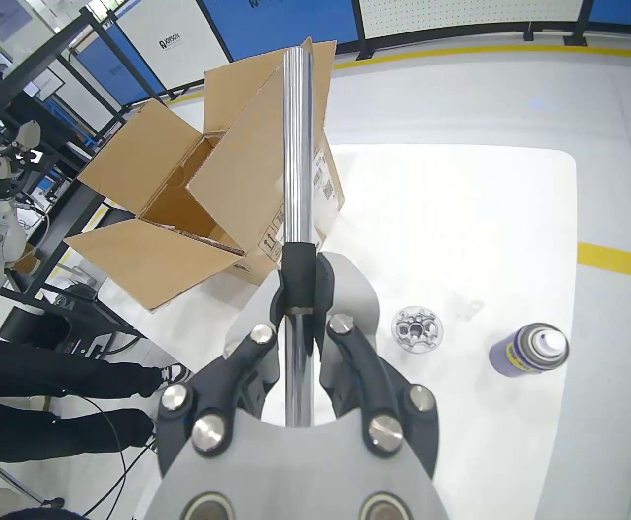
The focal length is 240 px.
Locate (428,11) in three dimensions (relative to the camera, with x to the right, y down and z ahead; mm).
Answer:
(856, -1775, 1499)

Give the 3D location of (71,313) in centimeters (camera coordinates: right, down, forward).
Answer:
(-108.4, 23.9, 105.4)

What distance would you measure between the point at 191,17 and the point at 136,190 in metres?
2.89

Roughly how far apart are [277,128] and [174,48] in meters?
3.40

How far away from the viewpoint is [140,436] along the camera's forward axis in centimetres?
92.1

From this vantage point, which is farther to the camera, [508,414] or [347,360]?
[508,414]

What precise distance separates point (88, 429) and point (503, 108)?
2332mm

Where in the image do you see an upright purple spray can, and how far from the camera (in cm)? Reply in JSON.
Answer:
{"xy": [530, 349], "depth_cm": 20.9}

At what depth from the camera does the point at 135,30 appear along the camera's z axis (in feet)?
7.67

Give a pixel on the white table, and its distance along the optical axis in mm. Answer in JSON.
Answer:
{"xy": [468, 206], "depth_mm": 385}

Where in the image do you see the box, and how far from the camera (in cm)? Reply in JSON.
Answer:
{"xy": [162, 188], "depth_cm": 46.3}

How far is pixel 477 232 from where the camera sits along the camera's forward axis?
1.191 feet

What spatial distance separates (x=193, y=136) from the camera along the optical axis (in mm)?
491

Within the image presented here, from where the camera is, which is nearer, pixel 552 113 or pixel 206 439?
pixel 206 439

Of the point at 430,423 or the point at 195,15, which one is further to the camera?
the point at 195,15

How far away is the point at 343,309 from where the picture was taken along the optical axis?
9.5 centimetres

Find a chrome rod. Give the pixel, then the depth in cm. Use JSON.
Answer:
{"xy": [298, 146], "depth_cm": 11.9}

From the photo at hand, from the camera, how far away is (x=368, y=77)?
1.76m

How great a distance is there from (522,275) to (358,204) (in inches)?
11.07

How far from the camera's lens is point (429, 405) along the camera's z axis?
65mm

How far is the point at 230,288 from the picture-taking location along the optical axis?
0.49m
